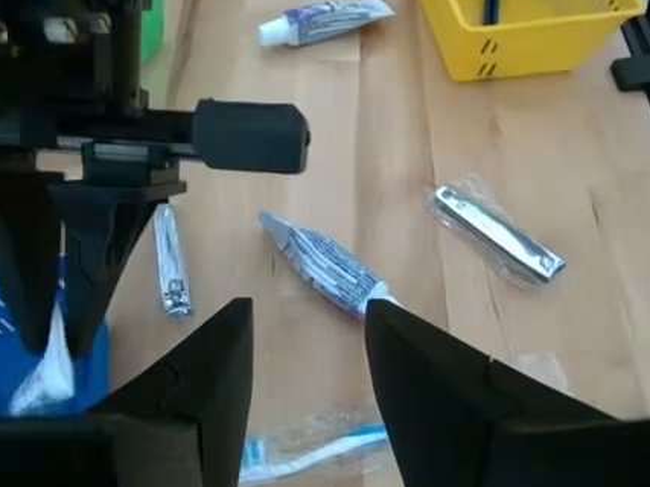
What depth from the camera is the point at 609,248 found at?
1.002 feet

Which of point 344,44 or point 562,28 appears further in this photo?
point 344,44

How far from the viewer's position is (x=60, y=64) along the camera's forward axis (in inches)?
5.10

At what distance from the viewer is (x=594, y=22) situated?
32.1cm

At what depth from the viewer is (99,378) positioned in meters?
0.22

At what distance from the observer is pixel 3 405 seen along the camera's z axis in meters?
0.24

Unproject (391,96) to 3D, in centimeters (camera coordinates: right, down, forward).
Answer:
(4.6, -10.4, 35.5)

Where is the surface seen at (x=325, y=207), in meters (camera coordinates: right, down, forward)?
(-0.001, -0.022, 0.308)

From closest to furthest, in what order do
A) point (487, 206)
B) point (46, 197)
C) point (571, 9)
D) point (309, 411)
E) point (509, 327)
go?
point (46, 197) → point (309, 411) → point (509, 327) → point (487, 206) → point (571, 9)

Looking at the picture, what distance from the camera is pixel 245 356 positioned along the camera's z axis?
0.09 metres

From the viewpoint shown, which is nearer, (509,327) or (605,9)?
(509,327)

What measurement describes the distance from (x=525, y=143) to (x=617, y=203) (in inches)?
2.54

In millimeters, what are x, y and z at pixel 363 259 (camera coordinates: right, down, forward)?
(21, 9, 293)

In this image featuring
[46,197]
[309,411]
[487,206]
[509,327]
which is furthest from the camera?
[487,206]

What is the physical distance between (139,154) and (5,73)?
5.2cm

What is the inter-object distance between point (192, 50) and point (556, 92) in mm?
267

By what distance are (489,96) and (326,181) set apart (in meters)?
0.14

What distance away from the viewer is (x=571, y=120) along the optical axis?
352mm

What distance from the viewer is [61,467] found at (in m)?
0.03

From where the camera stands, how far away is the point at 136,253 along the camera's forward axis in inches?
11.24

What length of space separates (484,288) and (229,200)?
0.16 metres

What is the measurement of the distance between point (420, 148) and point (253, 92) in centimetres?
12.5

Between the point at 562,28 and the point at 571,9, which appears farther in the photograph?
the point at 571,9
